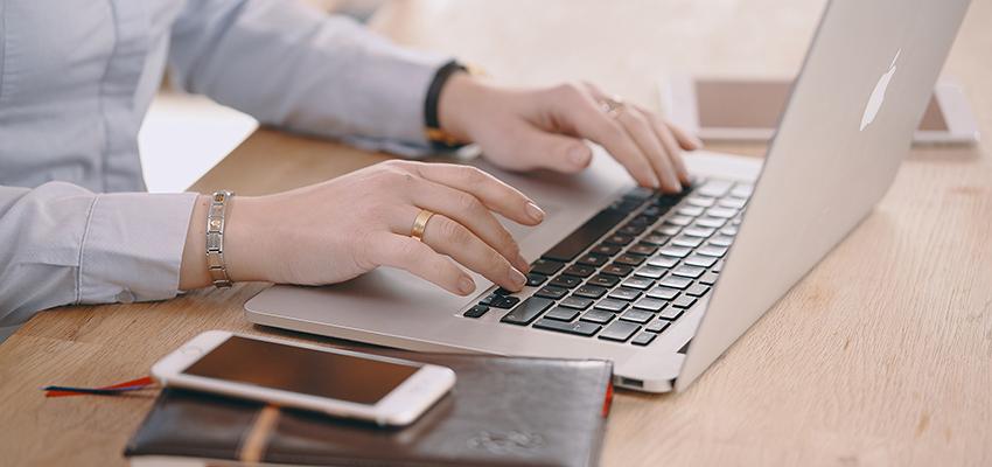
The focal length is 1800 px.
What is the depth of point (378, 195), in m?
0.990
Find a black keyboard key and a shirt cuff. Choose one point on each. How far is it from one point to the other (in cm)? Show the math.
Black keyboard key: at (585, 235), depth ≈ 107.8 cm
Shirt cuff: at (133, 246), depth ≈ 99.2 cm
Offset across the image ≈ 25.4 cm
Depth offset = 107.8 − 99.2 = 8.6 cm
Straight-line distance = √(offset across the image² + depth offset²) = √(25.4² + 8.6²) = 26.8 cm
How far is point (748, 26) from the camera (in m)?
1.580
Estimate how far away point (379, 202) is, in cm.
98.6
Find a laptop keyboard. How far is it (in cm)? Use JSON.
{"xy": [629, 266], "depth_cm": 101.8}
